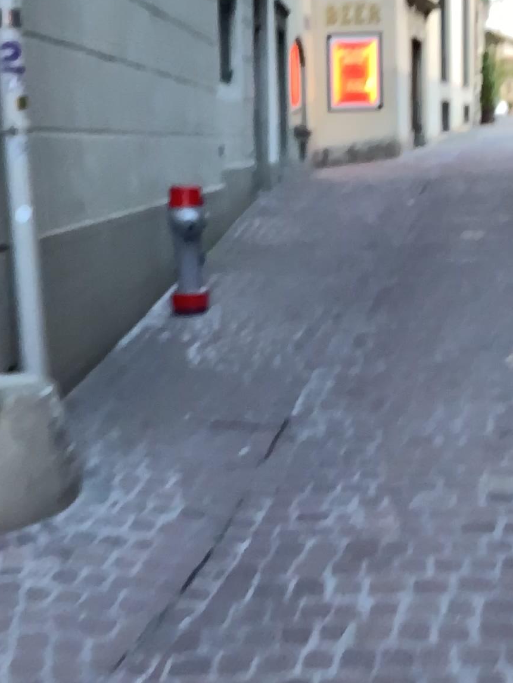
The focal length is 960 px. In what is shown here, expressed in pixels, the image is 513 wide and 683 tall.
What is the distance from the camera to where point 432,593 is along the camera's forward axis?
263cm

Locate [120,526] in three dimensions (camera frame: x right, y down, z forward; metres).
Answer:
(-0.44, 0.59, 3.19)

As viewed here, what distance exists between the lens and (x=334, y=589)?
8.87 ft

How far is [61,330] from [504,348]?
6.77 feet

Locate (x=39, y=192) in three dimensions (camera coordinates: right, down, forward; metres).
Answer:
(-0.88, -0.61, 3.88)

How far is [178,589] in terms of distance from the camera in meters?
2.81

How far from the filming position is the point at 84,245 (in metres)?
4.57

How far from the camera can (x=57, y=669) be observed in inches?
98.7

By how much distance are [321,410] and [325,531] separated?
1019mm

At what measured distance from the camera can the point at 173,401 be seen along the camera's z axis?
14.0ft

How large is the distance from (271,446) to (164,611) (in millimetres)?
1121

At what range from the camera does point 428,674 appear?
229 cm

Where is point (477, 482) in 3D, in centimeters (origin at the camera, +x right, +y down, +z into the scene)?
(75, 47, 327)

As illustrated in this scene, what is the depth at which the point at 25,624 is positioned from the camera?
8.87ft

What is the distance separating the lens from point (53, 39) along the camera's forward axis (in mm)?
4226
